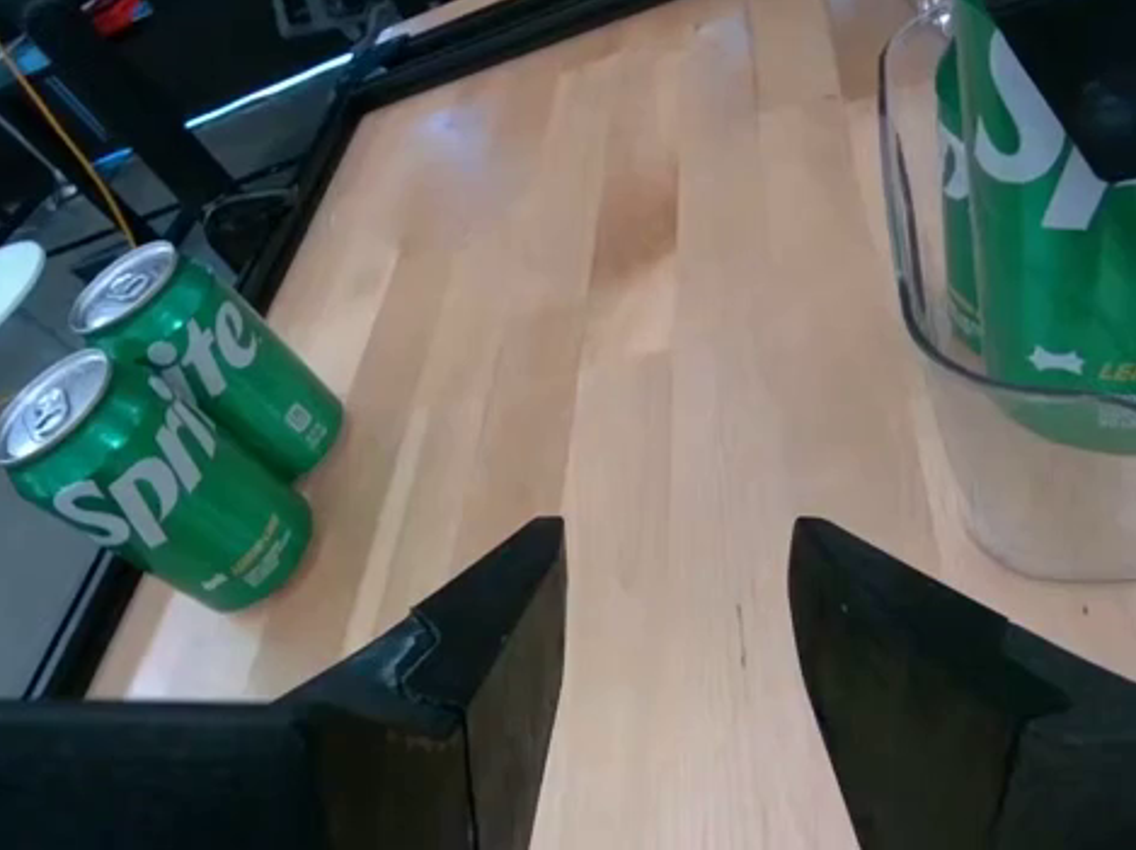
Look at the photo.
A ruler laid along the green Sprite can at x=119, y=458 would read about 12.9 centimetres.
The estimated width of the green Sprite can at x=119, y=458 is 6.3 centimetres.
